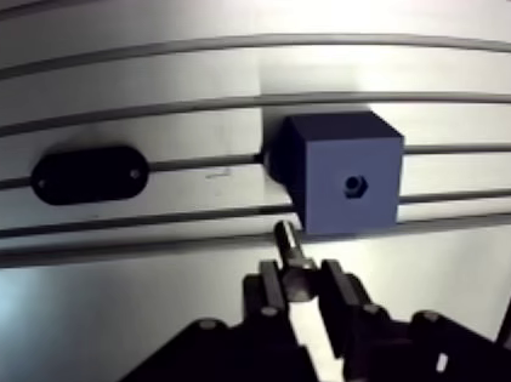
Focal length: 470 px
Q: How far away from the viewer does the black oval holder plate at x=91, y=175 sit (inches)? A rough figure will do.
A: around 15 inches
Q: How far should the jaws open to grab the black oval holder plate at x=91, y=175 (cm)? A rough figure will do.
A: around 4 centimetres
